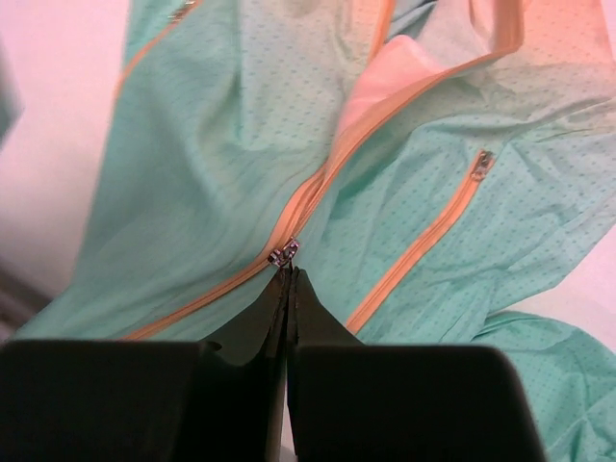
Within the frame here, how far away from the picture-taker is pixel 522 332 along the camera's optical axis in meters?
0.28

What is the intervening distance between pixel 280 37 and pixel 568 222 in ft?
0.78

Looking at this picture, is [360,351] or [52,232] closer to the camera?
[360,351]

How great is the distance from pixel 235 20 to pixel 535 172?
0.23 meters

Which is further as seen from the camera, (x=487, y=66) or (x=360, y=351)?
(x=487, y=66)

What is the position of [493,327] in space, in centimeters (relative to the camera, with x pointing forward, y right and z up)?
(27.4, 13.5, -6.7)

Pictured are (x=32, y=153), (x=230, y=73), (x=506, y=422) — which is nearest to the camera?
(x=506, y=422)

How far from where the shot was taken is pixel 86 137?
0.27 metres

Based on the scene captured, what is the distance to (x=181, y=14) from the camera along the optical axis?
0.823ft

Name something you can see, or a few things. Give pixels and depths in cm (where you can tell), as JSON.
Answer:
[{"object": "jacket", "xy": [221, 144], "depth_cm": 25.0}, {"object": "silver zipper slider", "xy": [282, 254]}]

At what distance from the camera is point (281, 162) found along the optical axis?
0.819 feet

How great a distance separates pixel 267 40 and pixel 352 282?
0.544 ft

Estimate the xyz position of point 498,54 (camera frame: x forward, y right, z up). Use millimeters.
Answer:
(247, 126, 121)

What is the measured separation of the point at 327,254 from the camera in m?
0.24

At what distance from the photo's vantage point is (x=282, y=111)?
250 millimetres

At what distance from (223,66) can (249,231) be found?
11.0 cm

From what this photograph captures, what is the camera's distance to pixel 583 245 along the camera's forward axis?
0.27 m

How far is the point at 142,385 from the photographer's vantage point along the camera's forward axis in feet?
0.10
